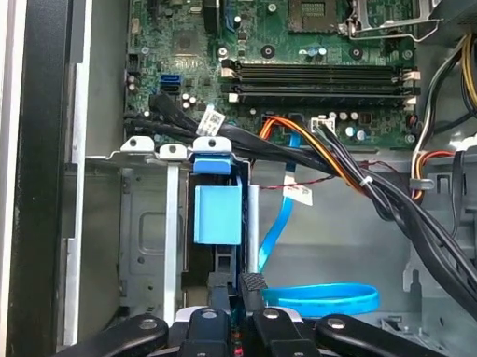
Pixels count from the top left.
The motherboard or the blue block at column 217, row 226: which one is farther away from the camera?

the motherboard

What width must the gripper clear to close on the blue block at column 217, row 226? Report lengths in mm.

21 mm

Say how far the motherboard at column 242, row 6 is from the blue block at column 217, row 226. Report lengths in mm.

223 mm

